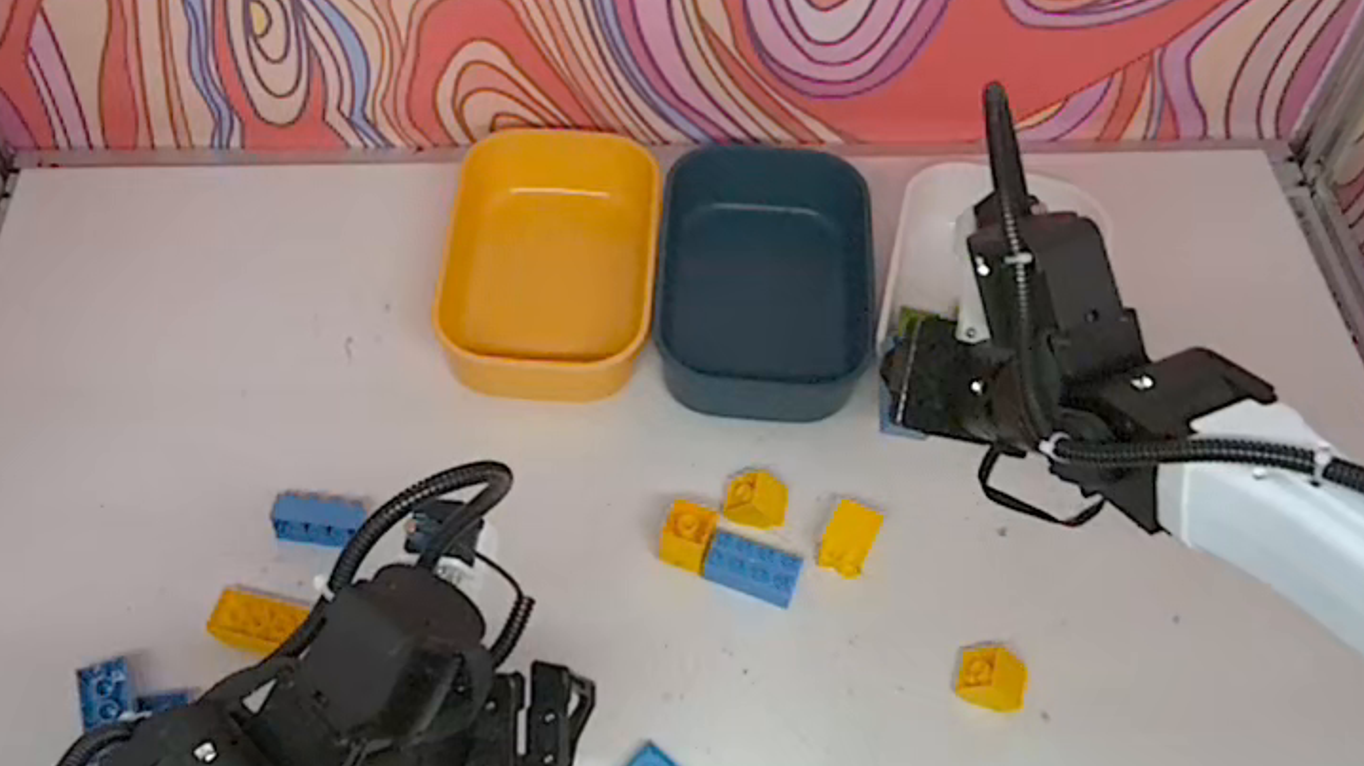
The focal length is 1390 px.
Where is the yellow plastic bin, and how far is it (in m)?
(551, 244), 1.162 m
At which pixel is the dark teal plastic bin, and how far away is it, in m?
(768, 257), 1.149 m
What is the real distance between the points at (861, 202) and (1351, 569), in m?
0.618
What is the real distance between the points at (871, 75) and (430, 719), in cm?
79.0
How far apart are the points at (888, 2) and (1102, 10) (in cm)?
18.3
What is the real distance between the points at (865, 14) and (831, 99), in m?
0.091
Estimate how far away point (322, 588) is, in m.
0.608
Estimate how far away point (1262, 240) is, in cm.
121.8
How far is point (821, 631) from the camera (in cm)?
95.1
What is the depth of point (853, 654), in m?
0.940
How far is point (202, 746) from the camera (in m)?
0.571
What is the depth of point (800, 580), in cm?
97.7
